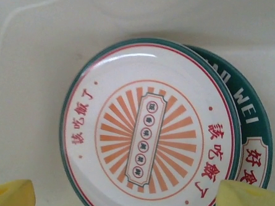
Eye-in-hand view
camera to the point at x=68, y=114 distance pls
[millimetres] 258 mm
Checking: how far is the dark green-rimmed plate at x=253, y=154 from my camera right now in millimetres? 188 mm
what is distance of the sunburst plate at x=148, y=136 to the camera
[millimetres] 225 mm
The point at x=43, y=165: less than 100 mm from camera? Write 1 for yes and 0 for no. 0
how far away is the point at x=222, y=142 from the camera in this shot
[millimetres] 190 mm
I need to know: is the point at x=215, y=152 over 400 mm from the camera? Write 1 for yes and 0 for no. 0
